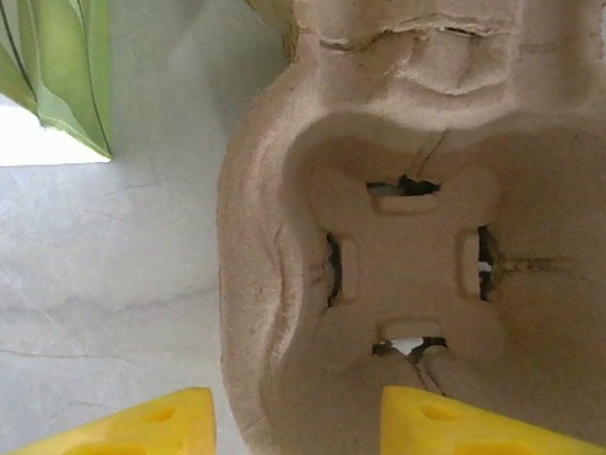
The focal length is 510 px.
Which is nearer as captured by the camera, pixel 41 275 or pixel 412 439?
pixel 412 439

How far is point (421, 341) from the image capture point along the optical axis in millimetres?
154

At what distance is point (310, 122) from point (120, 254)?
0.08 m

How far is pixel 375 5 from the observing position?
0.363 feet

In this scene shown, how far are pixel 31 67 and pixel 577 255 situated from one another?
12.9cm

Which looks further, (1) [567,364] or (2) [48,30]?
(1) [567,364]

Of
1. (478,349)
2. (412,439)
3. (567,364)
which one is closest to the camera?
(412,439)

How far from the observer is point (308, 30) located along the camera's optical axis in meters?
0.11

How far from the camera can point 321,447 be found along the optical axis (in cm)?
11.2

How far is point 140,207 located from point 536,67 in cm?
12.0

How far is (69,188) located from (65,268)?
0.03m

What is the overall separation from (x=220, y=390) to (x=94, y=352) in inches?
1.64

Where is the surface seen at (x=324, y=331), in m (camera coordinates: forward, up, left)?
(0.146, -0.029, -0.006)

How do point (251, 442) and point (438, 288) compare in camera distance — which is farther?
point (438, 288)

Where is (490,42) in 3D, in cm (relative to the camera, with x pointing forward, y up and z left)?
(11.2, 4.1, -4.1)

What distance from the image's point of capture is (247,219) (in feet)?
0.35

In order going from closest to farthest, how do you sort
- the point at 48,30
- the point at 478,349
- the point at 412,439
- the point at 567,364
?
the point at 412,439 < the point at 48,30 < the point at 567,364 < the point at 478,349

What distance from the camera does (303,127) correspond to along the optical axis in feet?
0.37

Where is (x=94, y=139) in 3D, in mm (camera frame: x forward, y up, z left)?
(144, 25, 59)

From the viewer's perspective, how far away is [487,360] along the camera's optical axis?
15.0cm

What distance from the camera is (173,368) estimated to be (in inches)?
6.47

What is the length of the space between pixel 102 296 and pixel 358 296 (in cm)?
8.1

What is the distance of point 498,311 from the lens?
0.15 meters
